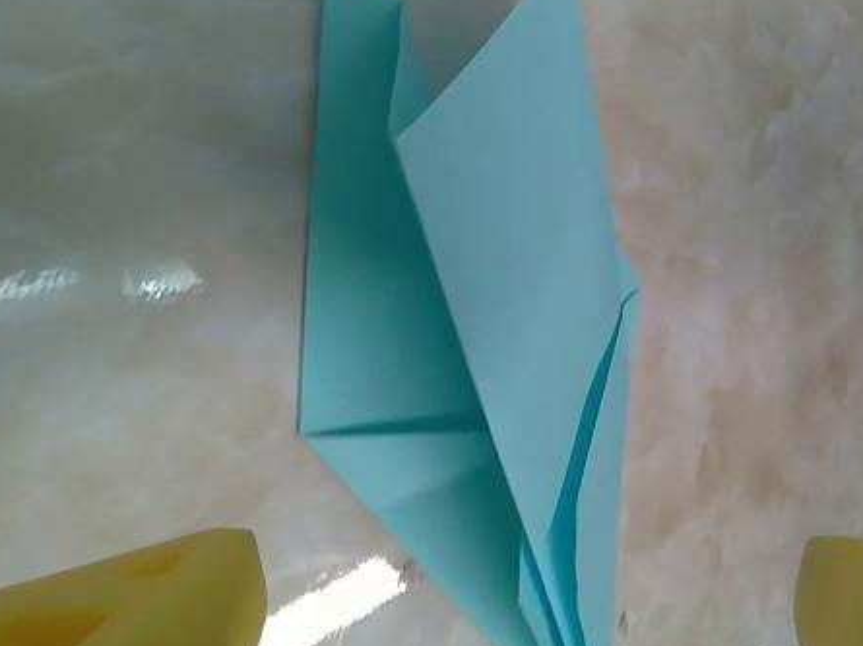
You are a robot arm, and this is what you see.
What distance lies between the paper near (470, 290) and the tips of the gripper, in metres? Number only.
Answer: 0.051
